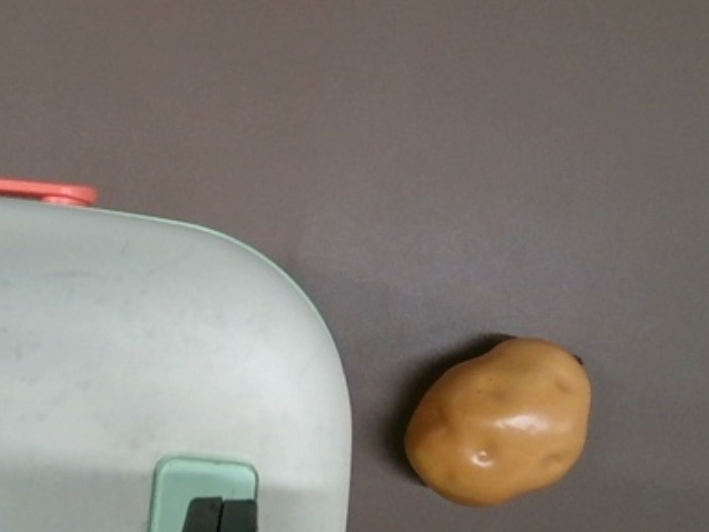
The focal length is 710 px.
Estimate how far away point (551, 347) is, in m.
0.329
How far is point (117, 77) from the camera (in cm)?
36.1
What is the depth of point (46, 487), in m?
0.171
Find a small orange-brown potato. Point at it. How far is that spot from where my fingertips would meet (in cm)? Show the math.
Where the fingertips would meet: pixel (230, 525), depth ~ 15.5 cm
Small orange-brown potato: pixel (494, 436), depth ~ 30.8 cm
Ahead = object depth - fingertip depth = 30.8 - 15.5 = 15.3 cm
Right of the fingertips ~ 10.6 cm
Down from the fingertips ~ 1.4 cm
Distance = sqrt(ahead**2 + right**2 + down**2) = sqrt(15.3**2 + 10.6**2 + 1.4**2) = 18.7 cm
